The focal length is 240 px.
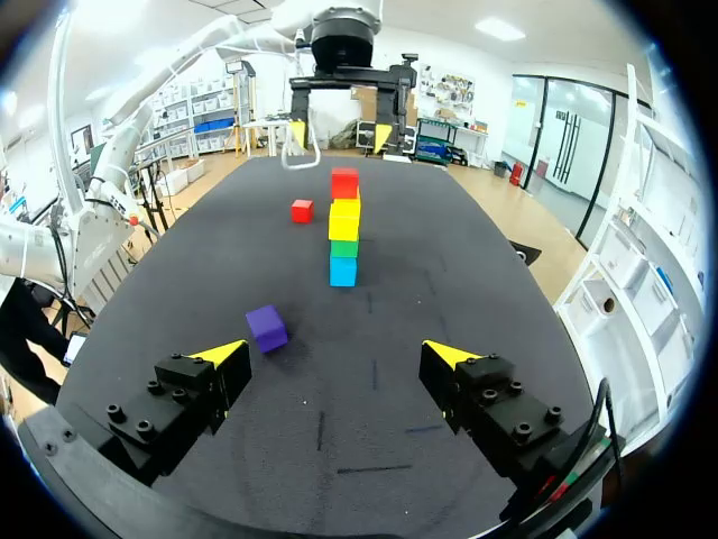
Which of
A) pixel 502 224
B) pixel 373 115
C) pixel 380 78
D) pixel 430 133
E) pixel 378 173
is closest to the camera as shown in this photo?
pixel 380 78

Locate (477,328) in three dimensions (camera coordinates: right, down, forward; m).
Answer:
(0.152, 0.076, 0.233)

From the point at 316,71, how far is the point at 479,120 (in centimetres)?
461.3

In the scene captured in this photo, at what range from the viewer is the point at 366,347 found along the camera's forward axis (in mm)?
218

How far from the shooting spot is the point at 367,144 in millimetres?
3267

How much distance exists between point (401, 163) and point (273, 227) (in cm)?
51.4

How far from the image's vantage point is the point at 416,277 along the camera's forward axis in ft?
0.979

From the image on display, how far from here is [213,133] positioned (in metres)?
3.524

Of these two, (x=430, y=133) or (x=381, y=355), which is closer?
(x=381, y=355)

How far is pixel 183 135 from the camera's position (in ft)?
9.609

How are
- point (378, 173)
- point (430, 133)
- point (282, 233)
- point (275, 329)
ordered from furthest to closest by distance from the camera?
point (430, 133) → point (378, 173) → point (282, 233) → point (275, 329)

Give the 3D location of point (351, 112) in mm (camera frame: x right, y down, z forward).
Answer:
(122, -2417, 3316)

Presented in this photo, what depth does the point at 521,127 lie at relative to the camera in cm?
289.3

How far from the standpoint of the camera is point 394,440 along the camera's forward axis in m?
0.146

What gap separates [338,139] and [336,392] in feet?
13.236

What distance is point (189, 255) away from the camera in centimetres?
31.4

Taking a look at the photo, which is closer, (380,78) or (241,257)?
(380,78)

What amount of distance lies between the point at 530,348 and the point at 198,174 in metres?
3.647

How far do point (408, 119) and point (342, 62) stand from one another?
137.27 inches

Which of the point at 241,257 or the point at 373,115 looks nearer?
the point at 241,257

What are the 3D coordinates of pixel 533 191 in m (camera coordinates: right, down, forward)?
(3.210, -1.190, 2.943)

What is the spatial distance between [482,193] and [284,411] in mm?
3193

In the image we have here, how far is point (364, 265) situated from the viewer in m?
0.314
